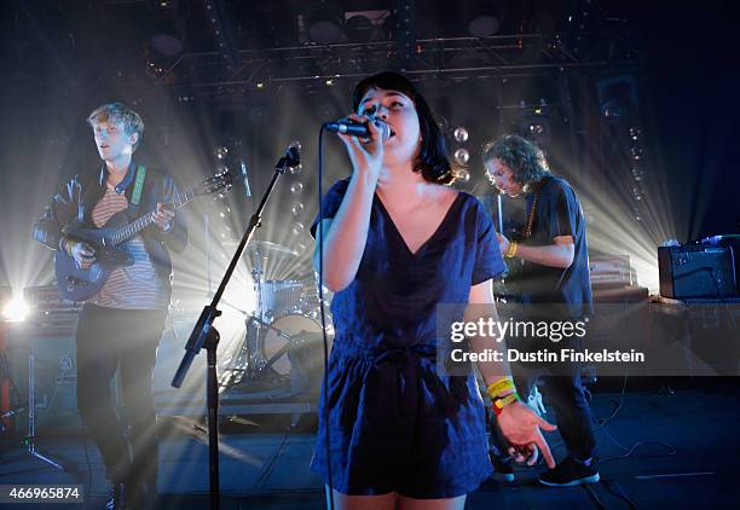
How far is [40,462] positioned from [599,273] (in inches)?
238

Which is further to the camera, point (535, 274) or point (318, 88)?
point (318, 88)

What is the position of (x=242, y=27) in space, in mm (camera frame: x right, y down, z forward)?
(-1951, -3486, 7273)

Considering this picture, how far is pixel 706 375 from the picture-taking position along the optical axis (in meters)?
5.69

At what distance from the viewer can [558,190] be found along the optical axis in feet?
9.89

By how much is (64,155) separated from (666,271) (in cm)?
806

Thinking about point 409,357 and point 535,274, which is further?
point 535,274

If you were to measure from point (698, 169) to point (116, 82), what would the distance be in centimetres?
860

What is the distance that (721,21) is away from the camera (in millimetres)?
6340

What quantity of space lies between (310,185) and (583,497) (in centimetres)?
726

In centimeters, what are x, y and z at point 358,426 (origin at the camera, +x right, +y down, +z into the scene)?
(-3, 42, 117)

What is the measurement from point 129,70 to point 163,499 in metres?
6.42

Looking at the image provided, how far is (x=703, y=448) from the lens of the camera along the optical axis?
3.73 metres

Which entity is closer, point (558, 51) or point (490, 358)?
point (490, 358)

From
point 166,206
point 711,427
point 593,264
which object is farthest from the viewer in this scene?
point 593,264

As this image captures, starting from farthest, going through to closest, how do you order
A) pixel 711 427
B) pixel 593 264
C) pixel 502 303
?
pixel 593 264
pixel 711 427
pixel 502 303

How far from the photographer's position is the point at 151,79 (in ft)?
24.0

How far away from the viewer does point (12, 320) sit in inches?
187

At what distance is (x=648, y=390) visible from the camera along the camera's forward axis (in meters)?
5.71

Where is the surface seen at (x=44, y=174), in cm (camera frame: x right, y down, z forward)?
(-462, -114, 674)

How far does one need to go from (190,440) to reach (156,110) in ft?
18.3

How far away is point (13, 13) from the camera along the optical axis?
630 cm

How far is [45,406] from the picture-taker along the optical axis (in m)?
4.61
